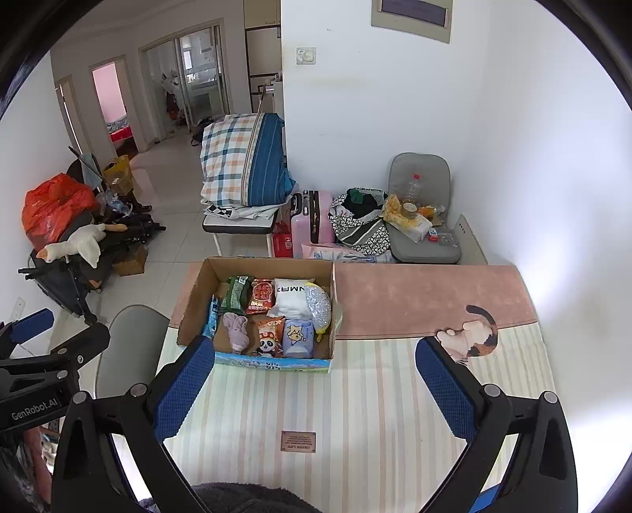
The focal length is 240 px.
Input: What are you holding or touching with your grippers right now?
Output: Nothing; the grippers are empty
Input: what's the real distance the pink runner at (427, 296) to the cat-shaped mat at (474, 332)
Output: ~182 millimetres
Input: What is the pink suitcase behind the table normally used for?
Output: It is normally used for carrying clothes and belongings when travelling.
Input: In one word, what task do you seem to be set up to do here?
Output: Sorting
